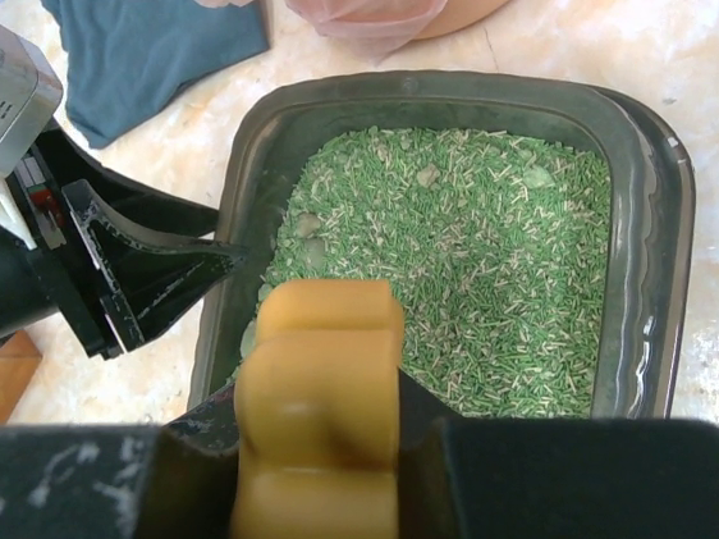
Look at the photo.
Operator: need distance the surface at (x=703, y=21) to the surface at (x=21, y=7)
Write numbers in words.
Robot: Seven hundred fifty-two millimetres
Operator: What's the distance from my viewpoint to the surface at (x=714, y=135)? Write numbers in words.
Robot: Two hundred eighty-six millimetres
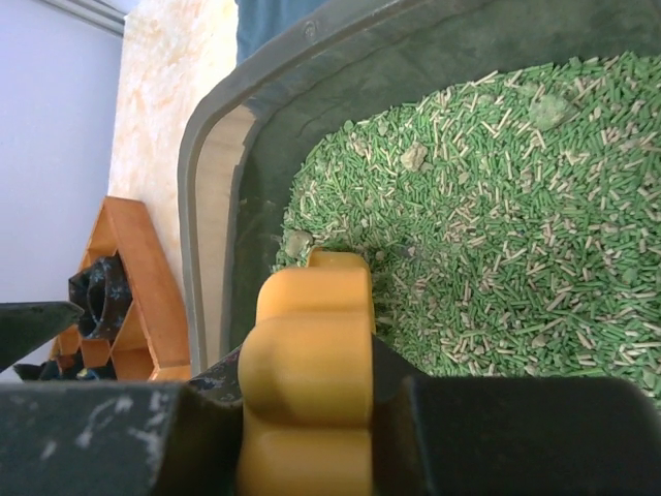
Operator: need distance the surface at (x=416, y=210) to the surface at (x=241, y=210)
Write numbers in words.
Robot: One hundred eleven millimetres
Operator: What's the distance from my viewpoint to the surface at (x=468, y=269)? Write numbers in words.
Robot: Two hundred two millimetres
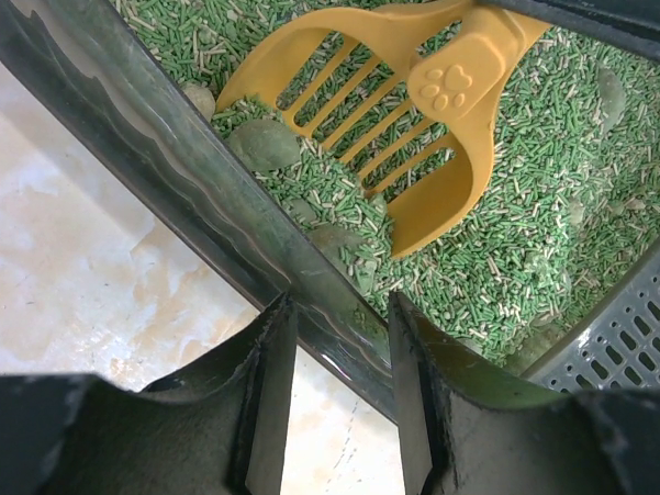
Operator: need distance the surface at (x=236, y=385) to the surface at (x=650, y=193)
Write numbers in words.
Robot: Two hundred sixty-six millimetres
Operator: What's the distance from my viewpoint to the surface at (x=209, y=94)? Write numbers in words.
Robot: One hundred seventy-nine millimetres
